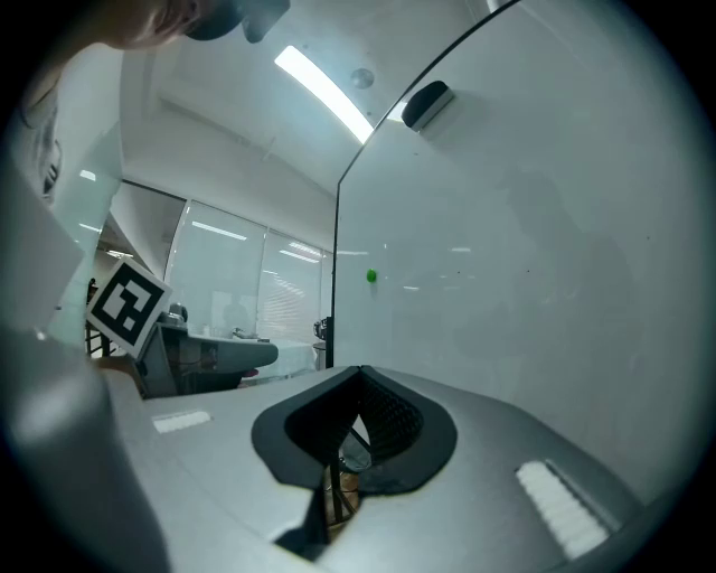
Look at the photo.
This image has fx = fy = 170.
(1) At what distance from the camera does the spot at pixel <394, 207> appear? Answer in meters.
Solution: 0.329 meters
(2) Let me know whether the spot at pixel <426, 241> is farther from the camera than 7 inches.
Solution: Yes
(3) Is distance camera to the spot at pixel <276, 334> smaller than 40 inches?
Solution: No
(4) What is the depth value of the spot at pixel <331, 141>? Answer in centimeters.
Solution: 184.2 centimeters
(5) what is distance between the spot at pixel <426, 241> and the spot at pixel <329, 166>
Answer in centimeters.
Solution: 274.0 centimeters
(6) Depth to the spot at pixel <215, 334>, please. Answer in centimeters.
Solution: 152.8 centimeters
